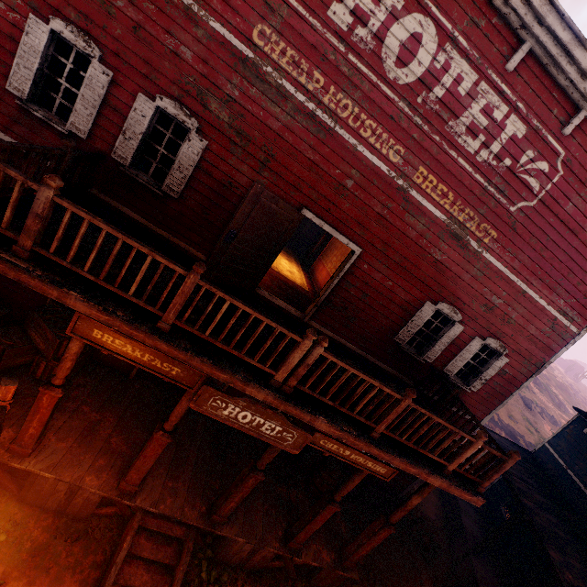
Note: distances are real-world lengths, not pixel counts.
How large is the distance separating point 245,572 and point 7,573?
445cm

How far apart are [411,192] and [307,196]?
2404 millimetres

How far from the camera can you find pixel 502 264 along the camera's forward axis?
762cm

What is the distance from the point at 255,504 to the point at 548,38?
11.8 metres

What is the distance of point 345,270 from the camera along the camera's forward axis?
7.25m

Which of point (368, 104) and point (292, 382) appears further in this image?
point (368, 104)

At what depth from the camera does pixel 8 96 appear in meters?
5.60

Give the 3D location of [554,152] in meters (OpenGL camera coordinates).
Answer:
(5.96, 3.22, -6.70)

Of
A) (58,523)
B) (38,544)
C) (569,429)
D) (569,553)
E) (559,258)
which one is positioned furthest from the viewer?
(569,429)

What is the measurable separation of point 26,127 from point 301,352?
6.95m

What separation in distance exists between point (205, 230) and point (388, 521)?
318 inches

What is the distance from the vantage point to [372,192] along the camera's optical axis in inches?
265

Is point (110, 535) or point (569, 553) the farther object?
point (569, 553)

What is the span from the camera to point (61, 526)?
5.54m

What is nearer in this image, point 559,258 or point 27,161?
point 27,161

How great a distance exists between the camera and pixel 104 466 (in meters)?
5.90

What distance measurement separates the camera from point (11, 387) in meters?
3.83

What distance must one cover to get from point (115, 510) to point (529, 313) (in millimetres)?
11183

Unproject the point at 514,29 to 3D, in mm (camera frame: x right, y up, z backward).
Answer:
(4348, 5198, -5785)

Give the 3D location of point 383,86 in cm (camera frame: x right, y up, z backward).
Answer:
(184, 422, -598)

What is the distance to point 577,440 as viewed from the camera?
1262 centimetres

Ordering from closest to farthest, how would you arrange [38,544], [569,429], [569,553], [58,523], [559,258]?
[38,544]
[58,523]
[559,258]
[569,553]
[569,429]

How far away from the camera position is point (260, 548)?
21.5ft
